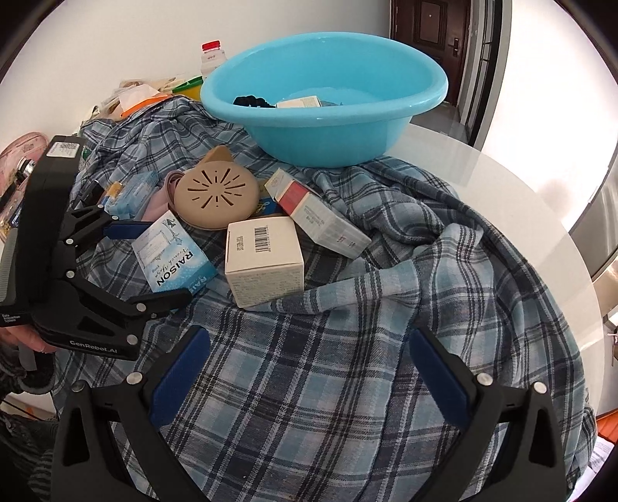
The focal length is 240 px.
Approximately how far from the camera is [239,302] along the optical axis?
0.546 ft

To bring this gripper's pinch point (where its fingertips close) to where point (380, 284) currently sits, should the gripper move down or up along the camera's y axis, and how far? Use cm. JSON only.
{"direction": "up", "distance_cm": 2.0}

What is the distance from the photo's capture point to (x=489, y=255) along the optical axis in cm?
17.0

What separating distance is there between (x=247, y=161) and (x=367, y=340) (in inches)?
11.02

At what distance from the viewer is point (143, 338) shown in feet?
0.522

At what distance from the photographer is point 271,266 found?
146 millimetres

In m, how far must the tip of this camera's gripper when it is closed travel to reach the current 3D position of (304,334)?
0.043

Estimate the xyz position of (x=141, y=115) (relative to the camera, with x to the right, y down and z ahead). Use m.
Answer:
(-0.344, -0.297, 0.330)

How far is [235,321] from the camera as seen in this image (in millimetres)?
171

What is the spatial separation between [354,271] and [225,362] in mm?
118

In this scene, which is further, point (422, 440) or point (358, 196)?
point (358, 196)

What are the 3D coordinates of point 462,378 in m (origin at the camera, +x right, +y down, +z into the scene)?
(0.055, 0.042, 0.063)

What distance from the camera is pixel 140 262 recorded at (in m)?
0.179

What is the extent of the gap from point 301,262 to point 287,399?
0.092m

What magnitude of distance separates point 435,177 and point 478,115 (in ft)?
7.919

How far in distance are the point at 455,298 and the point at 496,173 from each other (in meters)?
0.323

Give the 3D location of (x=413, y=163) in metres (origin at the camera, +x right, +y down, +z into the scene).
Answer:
(0.153, -0.139, 0.300)

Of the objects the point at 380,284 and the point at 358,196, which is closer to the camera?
the point at 380,284

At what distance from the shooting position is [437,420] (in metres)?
0.118

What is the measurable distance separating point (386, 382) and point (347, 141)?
0.212 meters

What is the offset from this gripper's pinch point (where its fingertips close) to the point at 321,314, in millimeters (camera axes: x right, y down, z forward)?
(9, 3, 40)

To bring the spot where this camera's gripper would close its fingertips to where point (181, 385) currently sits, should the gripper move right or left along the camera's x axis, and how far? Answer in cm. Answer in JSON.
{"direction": "left", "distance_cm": 5.1}

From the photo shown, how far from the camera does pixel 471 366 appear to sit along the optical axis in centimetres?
13.2

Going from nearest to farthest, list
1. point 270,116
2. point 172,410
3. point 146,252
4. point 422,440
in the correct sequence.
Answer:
point 172,410
point 422,440
point 270,116
point 146,252

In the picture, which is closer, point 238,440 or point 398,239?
point 238,440

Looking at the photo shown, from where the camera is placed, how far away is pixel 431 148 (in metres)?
0.332

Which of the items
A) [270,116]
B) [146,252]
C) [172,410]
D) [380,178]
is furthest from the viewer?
[380,178]
